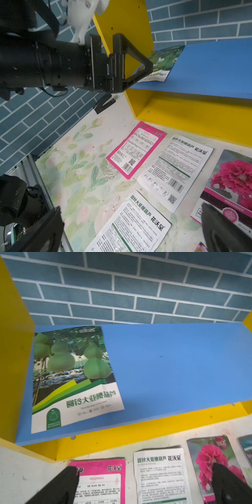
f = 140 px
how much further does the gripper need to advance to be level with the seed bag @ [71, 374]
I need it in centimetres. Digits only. 13.4
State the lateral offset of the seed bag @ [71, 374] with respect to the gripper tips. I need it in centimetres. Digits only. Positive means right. -10.9
